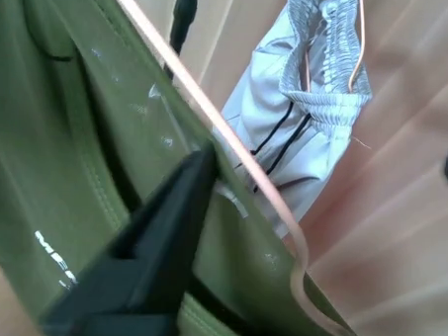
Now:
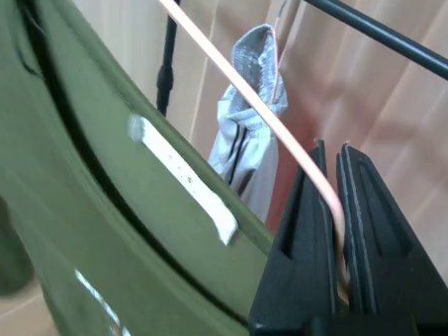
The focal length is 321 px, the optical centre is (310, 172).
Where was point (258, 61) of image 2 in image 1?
[321, 11]
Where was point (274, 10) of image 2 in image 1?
out of view
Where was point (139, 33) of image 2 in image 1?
out of view
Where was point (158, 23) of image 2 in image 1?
out of view
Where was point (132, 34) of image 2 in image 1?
out of view
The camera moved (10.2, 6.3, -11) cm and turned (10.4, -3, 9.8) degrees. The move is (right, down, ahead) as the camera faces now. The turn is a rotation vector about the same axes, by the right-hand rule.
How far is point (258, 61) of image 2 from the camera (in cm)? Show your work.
Match in image 1: (321, 11)
Lens distortion: small
With the camera's turn undone = (321, 11) rotated by (-10.4, 3, -9.8) degrees = (316, 77)
Parallax in x = 316 - 258 = 58 px
Pixels from centre = 316 - 310 = 6 px
Depth = (focal length * move right - pixels from centre * move ahead) / parallax = (321 * 10.2 - 6 * (-11)) / 58 = (3274.2 - (-66)) / 58 = 3340.2 / 58 = 57.6 cm
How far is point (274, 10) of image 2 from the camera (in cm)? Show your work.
Match in image 1: out of view, so can't triangulate
Depth by eye ≈ 68.3 cm
